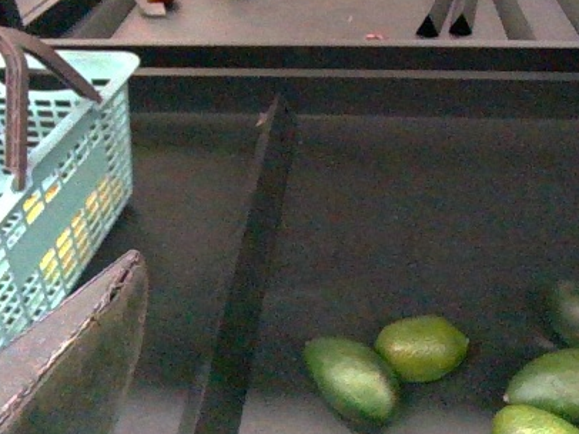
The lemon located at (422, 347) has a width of 6.7 cm.
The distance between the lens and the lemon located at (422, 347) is 51.2 cm.
